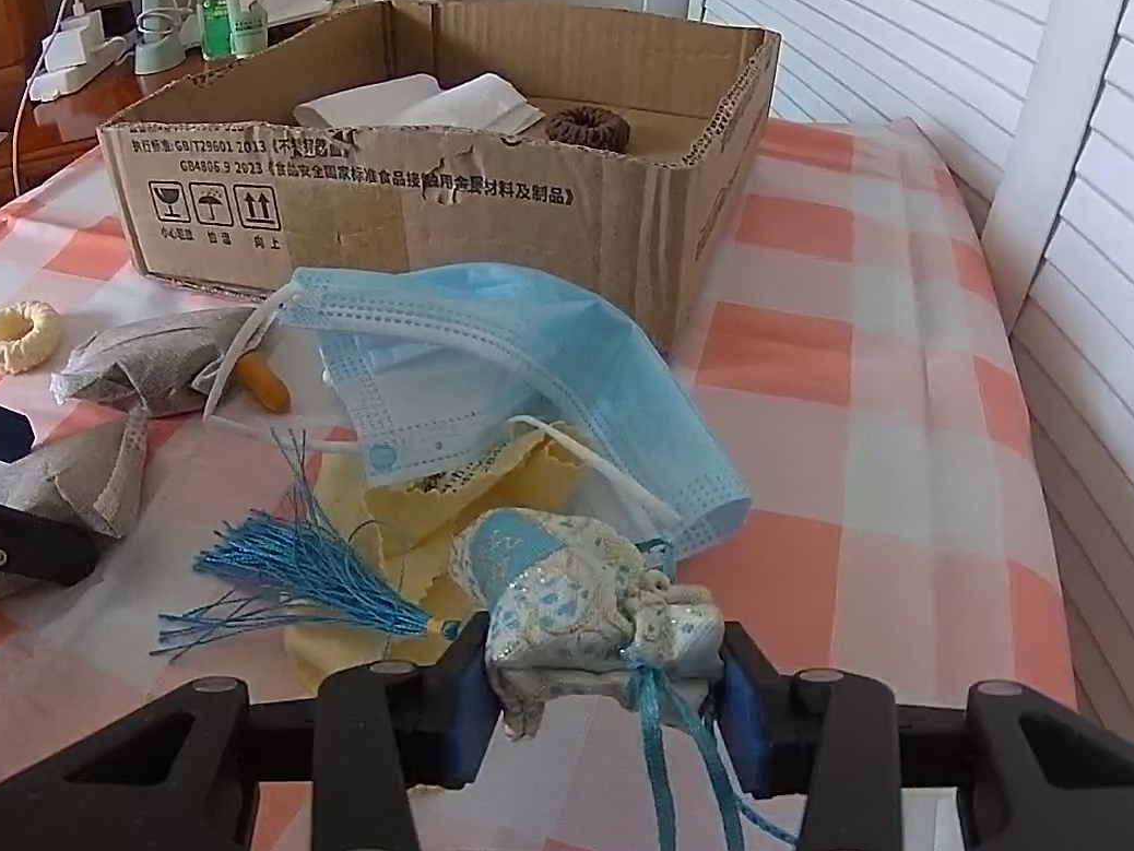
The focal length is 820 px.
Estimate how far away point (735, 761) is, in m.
0.114
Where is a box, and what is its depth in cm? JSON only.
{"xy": [233, 193], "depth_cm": 28.1}
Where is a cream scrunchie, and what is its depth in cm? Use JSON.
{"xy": [21, 337], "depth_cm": 29.5}
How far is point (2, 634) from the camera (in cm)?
18.5
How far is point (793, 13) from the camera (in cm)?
70.7
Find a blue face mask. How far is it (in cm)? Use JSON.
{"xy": [439, 356], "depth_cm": 21.5}
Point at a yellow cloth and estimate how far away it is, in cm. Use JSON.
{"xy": [421, 515], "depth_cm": 21.3}
